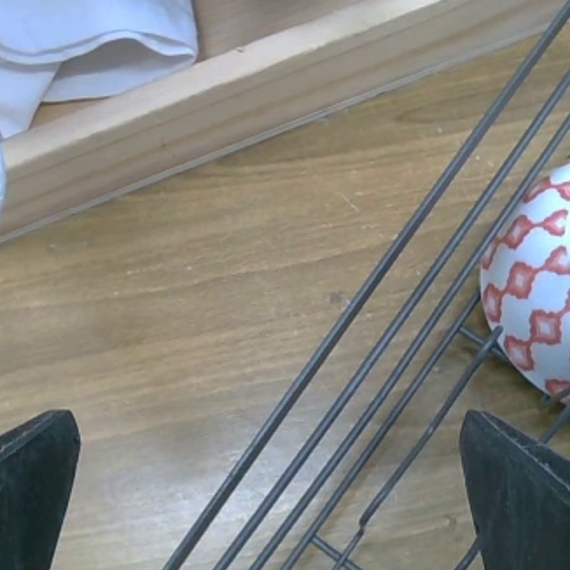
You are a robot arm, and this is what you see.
In which lateral direction, left or right, does the dish rack @ x=345, y=553 sit relative to the gripper?
Answer: right
Determine the left-right offset of the patterned bowl @ x=569, y=333 from the fingertips.
Answer: 4.1 inches right
Ignoring left-right and up-down, how far ahead of the fingers along the tool axis is the dish rack @ x=345, y=553?
Answer: 1.4 inches
Depth estimate for the patterned bowl @ x=569, y=333, please.
Answer: 9.7 inches
